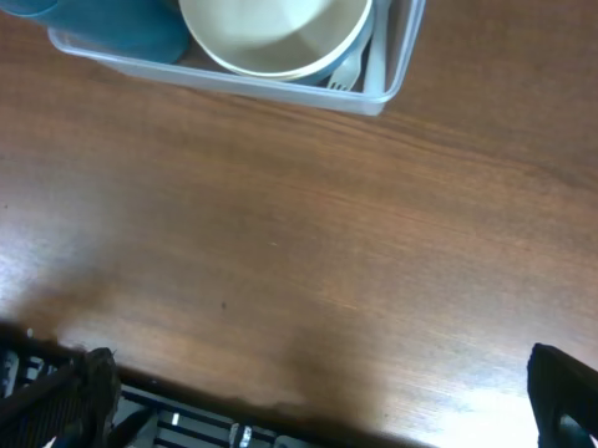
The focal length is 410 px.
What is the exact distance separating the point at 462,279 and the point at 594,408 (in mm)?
360

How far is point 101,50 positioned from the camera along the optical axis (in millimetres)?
368

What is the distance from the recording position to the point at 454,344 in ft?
1.356

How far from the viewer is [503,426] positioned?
0.408m

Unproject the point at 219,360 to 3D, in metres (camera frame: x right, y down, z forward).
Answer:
(-0.087, 0.151, 0.451)

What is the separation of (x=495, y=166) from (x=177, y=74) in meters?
0.318

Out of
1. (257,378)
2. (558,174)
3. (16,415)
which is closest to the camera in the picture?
(16,415)

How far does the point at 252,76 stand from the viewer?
0.343 metres

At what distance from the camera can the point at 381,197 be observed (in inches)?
16.60

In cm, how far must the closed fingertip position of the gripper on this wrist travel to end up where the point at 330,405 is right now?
37.7

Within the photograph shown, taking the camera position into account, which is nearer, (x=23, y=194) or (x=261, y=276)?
(x=261, y=276)

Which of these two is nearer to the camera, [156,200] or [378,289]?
[378,289]

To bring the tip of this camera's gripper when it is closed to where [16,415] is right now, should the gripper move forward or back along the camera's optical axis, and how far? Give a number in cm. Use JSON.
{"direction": "back", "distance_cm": 2.8}

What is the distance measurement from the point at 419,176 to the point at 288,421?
0.300 m

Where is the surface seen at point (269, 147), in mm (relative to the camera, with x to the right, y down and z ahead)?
(-31, -83, 439)

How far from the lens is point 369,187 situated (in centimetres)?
42.3

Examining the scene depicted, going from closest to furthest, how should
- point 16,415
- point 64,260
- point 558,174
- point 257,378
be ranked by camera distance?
1. point 16,415
2. point 558,174
3. point 257,378
4. point 64,260

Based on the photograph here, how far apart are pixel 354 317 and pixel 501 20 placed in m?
0.343

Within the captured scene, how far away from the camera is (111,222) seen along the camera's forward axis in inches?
18.41

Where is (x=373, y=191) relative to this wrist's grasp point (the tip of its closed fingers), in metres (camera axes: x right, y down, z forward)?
(0.075, -0.069, 0.328)

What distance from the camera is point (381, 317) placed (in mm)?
424

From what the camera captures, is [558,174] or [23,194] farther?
[23,194]

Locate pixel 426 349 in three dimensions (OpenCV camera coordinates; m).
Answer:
(0.134, 0.131, 0.418)

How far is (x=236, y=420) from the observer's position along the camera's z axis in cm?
44.9

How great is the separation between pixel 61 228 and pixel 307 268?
0.291 metres

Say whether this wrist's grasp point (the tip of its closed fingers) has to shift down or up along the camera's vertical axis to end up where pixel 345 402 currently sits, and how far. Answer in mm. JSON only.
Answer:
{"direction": "down", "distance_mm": 157}

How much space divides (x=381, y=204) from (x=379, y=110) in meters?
0.097
